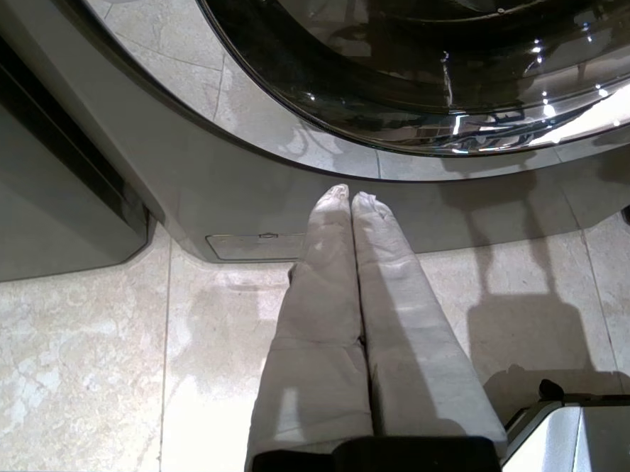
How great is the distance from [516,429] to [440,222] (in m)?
0.257

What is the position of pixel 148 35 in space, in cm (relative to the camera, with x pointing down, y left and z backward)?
(-11.0, 9.1, -25.3)

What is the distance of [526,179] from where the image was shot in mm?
490

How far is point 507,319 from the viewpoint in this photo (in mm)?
700

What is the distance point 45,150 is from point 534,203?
21.35 inches

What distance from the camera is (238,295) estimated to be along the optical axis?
71.2 centimetres

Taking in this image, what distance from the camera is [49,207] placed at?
19.49 inches

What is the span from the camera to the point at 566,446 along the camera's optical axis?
40.8 cm

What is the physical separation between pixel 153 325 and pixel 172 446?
0.173 meters

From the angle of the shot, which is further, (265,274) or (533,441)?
(265,274)

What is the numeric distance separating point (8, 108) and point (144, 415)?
1.498 feet

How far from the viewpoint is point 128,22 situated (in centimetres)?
24.4

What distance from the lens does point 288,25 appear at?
11.37 inches

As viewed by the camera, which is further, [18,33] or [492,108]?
[492,108]

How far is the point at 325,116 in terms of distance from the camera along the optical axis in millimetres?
328

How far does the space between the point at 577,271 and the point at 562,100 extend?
44.5 centimetres

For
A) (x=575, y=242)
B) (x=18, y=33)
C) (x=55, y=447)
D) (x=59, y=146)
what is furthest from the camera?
(x=575, y=242)

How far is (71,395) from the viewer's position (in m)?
0.661

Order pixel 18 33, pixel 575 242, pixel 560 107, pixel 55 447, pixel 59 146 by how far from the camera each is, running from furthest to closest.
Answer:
pixel 575 242
pixel 55 447
pixel 59 146
pixel 560 107
pixel 18 33

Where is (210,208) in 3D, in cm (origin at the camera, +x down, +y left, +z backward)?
(-3.0, 11.2, -49.7)

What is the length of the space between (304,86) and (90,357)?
565 mm

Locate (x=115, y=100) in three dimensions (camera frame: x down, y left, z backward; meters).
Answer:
(-0.092, 0.136, -0.314)

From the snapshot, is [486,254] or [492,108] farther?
[486,254]
